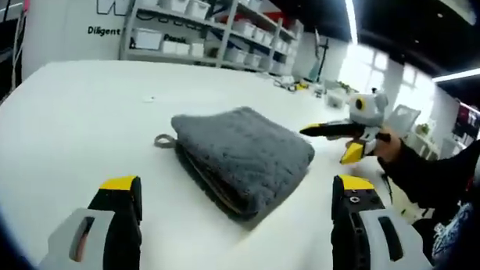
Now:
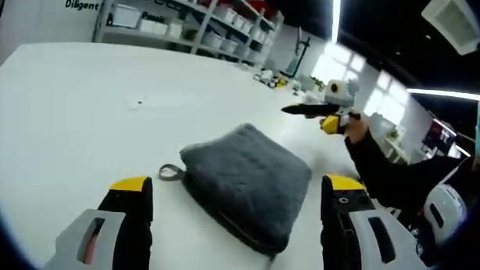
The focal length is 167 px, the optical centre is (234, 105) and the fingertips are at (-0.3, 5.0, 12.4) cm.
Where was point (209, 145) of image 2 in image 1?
[200, 118]
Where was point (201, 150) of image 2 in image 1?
[191, 121]
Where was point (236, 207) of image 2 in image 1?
[222, 173]
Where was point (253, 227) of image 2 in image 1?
[237, 191]
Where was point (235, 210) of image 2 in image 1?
[221, 176]
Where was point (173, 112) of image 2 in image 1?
[181, 105]
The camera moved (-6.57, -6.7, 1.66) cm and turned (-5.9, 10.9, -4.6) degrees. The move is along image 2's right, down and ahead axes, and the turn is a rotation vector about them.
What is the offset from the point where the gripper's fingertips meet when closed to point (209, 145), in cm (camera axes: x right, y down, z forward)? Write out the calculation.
In image 1: (200, 118)
Lens distortion: small
Corrected for the turn = (200, 118) rotated by (5.9, -10.9, 4.6) degrees = (165, 97)
Disparity in y = 97 - 145 = -48 px
Pixels from centre = 97 - 105 = -8 px
Depth = (focal length · move down - pixels from centre · move ahead) / disparity = (167 · (-6.7) - (-8) · 1.66) / (-48) = (-1118.9 - (-13.28)) / (-48) = -1105.62 / (-48) = 23.0 cm
Right of the camera ≈ -3.6 cm
Down from the camera ≈ 5.7 cm
From the fingertips = (right, down, depth) - fingertips = (-3.6, 5.7, 23.0) - (-0.3, 5.0, 12.4) = (-3.3, 0.7, 10.6) cm
Between the fingers? no
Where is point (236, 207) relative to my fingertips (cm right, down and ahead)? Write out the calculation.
In image 1: (222, 173)
Lens distortion: too large to triangulate
Estimated depth ≈ 15.2 cm
Right of the camera ≈ 0.2 cm
Down from the camera ≈ 10.8 cm
From the fingertips = (right, down, depth) - fingertips = (0.2, 10.8, 15.2) - (-0.3, 5.0, 12.4) = (0.5, 5.8, 2.8) cm
Between the fingers? no
